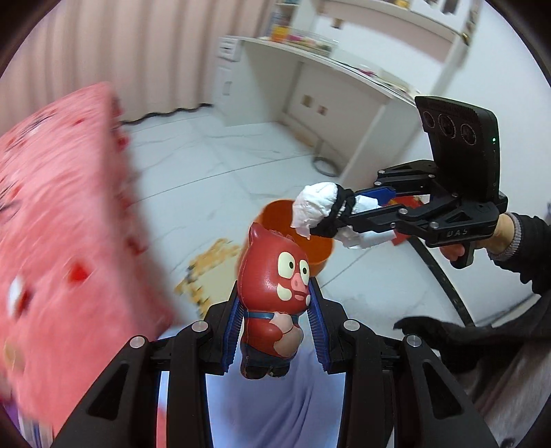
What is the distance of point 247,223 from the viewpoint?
0.963 meters

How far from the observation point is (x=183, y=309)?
2.173 feet

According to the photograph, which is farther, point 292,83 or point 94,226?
point 292,83

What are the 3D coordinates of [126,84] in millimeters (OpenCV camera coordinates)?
(-1064, -1107, 947)

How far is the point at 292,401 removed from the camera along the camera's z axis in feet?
0.550

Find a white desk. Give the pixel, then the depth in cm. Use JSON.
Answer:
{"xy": [344, 103], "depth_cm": 122.0}

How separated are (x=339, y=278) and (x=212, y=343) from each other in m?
0.893

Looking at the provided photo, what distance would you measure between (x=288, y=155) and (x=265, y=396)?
1.423 metres

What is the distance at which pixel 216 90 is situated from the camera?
4.347 ft

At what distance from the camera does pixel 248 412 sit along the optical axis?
0.488 ft

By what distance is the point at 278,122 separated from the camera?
1704 millimetres

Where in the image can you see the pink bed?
[62,224]

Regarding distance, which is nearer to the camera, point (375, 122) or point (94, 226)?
point (94, 226)

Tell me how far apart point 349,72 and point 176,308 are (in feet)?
3.363

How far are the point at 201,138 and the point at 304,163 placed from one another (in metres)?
0.731

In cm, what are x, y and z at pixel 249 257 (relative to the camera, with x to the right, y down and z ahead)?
(-1.2, 1.0, 10.5)

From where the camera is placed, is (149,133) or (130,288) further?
(149,133)

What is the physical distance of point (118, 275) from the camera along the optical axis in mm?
256

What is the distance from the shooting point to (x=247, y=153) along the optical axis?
4.227 feet

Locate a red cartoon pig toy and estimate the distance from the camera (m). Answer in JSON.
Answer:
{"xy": [274, 296], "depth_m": 0.091}

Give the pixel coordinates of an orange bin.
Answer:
(310, 248)
